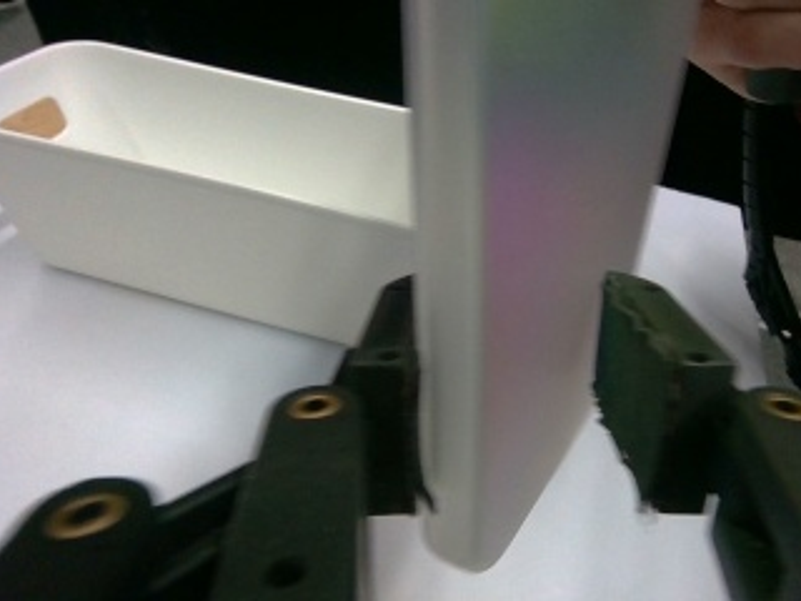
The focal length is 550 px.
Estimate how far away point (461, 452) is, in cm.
9.6
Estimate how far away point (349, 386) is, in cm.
7.8
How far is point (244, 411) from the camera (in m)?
0.258
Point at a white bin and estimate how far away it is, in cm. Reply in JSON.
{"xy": [211, 194], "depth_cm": 23.0}
